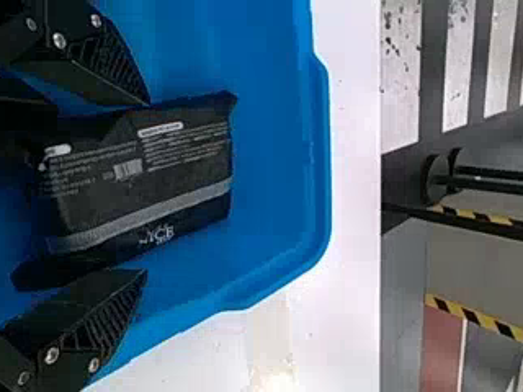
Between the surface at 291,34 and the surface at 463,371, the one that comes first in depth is the surface at 291,34.
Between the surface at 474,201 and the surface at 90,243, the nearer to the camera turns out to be the surface at 90,243.
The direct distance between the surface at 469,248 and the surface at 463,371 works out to 2.00 m.
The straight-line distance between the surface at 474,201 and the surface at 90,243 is 2.52 m.
